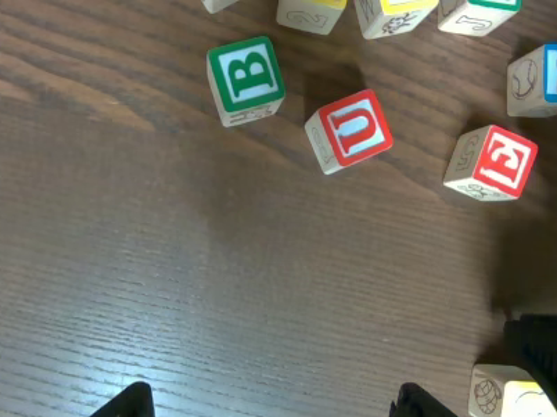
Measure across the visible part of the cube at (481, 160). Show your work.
Actual size ≈ 4.0 cm
Edges: (454, 149), (527, 180)
Size in pixels = √((527 - 454)² + (180 - 149)²) = 79 px
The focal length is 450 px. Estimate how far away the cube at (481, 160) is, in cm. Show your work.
Depth = focal length × actual size / size in pixels = 450 × 4.0 / 79 = 22.8 cm
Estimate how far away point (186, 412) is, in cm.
24.1
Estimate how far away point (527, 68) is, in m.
0.24
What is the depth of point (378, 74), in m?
0.25
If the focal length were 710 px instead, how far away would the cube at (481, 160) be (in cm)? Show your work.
Depth = focal length × actual size / size in pixels = 710 × 4.0 / 79 = 35.9 cm
